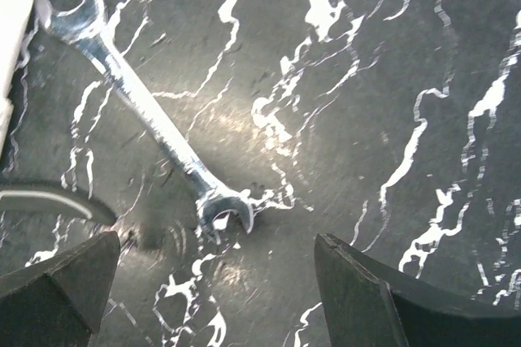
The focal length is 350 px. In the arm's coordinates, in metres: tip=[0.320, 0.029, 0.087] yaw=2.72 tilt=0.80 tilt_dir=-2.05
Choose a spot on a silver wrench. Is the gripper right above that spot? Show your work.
Silver wrench: pixel (77, 26)
Spot straight below the gripper: (211, 217)
Error right in the picture ~ -0.076 m
Error up in the picture ~ 0.114 m
Picture right, in the arm's axes = (cos(yaw), sin(yaw)) = (cos(2.72), sin(2.72)) = (-0.912, 0.409)
Picture up, in the arm's axes = (-sin(yaw), cos(yaw)) = (-0.409, -0.912)
Move = error right * picture right + error up * picture up = -0.076 * (-0.912, 0.409) + 0.114 * (-0.409, -0.912) = (0.023, -0.135) m
Target = tip + move = (0.320, 0.029) + (0.023, -0.135) = (0.343, -0.106) m
Distance to move = sqrt(0.023**2 + (-0.135)**2) = 0.137 m
Lined up (within 0.02 m)? 0.137 >= 0.02, so no
